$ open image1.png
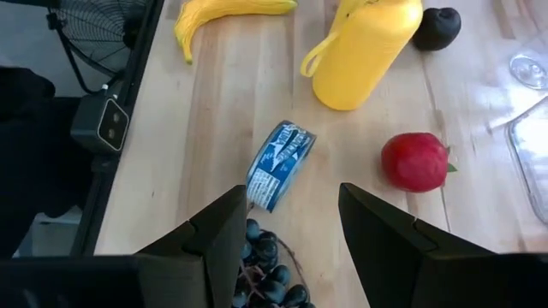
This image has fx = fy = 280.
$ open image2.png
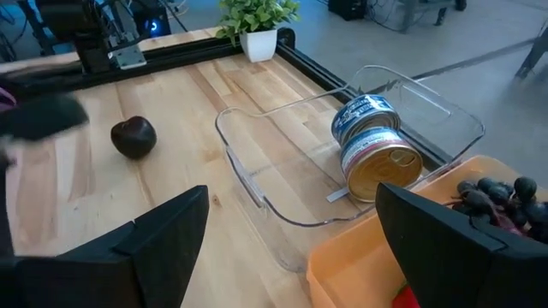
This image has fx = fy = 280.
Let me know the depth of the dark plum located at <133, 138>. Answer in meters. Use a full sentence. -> From the lens, the dark plum located at <133, 138> is about 0.364 m away.
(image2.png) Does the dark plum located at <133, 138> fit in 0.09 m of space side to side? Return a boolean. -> True
